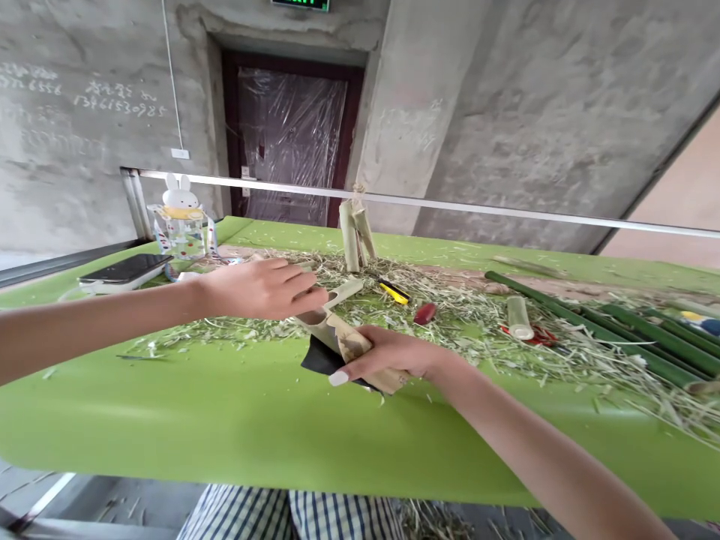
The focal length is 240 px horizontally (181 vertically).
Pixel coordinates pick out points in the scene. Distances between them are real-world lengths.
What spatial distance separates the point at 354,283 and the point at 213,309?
1.118ft

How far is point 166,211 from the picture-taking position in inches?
20.23

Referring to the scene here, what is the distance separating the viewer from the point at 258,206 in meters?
2.11

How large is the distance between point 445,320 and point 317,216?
1954 mm

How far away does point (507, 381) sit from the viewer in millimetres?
335

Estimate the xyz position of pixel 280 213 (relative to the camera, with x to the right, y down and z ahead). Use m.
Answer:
(-0.746, -0.706, 2.168)

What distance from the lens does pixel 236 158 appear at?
6.103ft

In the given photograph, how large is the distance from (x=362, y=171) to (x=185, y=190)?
1385 mm

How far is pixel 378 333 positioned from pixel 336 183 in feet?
6.59

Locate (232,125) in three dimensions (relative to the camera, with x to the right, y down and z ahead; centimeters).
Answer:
(-95.1, -143.3, 169.1)

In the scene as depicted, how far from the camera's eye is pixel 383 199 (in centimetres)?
70.2

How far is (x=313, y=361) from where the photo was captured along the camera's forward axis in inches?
8.55

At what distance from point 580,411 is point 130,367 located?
529 millimetres

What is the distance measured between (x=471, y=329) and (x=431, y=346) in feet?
0.82

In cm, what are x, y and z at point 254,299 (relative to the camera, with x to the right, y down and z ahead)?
(-9.0, 3.3, 19.5)

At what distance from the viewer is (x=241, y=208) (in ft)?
6.98

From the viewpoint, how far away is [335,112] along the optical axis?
1764 mm

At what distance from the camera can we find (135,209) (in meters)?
0.69
